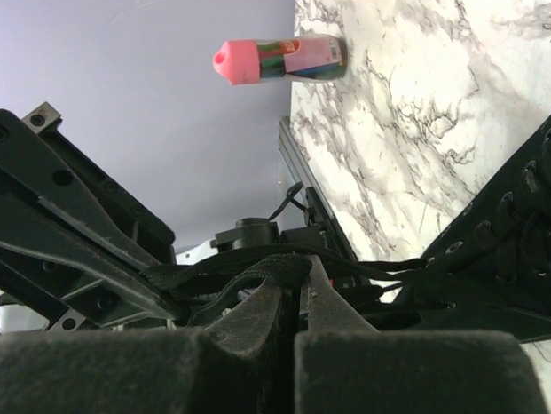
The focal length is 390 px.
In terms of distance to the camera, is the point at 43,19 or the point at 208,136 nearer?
the point at 43,19

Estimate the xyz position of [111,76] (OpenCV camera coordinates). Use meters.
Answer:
(-0.250, -0.200, 0.621)

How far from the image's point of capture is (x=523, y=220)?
13.8 cm

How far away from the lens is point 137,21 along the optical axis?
57.6 cm

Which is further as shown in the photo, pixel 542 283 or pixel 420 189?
pixel 420 189

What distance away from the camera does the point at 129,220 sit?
214 millimetres

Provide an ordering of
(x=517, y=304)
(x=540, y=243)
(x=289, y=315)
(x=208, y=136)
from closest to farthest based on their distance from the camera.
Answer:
(x=289, y=315) < (x=540, y=243) < (x=517, y=304) < (x=208, y=136)

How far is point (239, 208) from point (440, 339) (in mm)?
822

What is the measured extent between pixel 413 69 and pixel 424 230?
0.412ft

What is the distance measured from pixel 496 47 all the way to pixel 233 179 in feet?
2.070

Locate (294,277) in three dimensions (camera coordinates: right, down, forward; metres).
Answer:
(0.006, 0.020, 0.112)

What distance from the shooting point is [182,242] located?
0.882m

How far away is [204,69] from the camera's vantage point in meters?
0.639

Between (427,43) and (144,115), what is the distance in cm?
52.4

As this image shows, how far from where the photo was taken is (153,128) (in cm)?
68.9

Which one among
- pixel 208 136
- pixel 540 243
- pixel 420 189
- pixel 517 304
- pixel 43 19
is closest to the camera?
pixel 540 243

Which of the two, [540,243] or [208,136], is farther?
[208,136]

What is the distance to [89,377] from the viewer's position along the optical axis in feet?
0.108

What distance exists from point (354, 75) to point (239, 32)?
0.295m

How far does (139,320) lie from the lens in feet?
0.623

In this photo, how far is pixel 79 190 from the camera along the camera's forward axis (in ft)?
0.561

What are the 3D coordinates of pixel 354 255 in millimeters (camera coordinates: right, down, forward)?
(97, 59, 462)

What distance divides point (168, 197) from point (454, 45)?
651 millimetres
